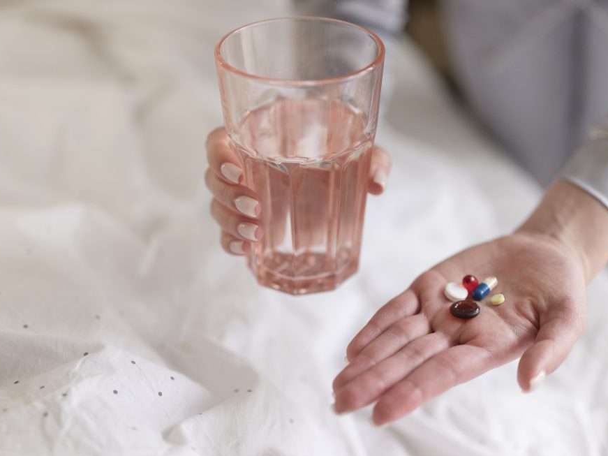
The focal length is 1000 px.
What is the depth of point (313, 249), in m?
0.541
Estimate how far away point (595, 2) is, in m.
0.731
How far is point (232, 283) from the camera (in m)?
0.598
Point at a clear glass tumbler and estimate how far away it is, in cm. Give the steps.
Pixel: (303, 142)
Edge pixels: (296, 17), (311, 292)
Span in the image = √((311 - 296)² + (292 - 17)²) = 275 px
True span ≈ 14.3 cm
Depth = focal length · true span / span in the image = 1000 · 14.3 / 275 = 52.0 cm
